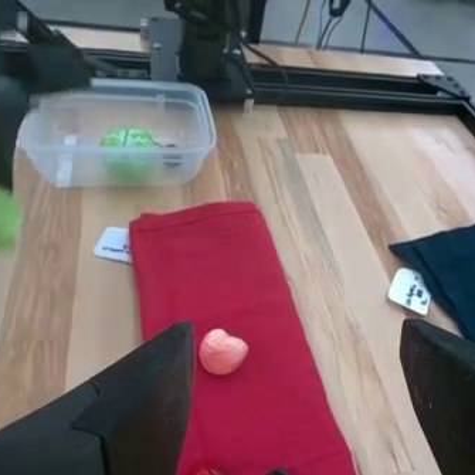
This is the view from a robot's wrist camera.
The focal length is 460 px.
Is the white tag @ (410, 292) closer to the image's left edge than to its right edge? No.
Suppose someone mistakenly exchanged the positions of the round green toy @ (129, 168) and the white tag @ (410, 292). Would the white tag @ (410, 292) end up on the right or left of the round green toy @ (129, 168) from this camera's view? Left.
The round green toy @ (129, 168) sits toward which compass direction, east or west, if this photo was taken with the camera level and looking south? East.
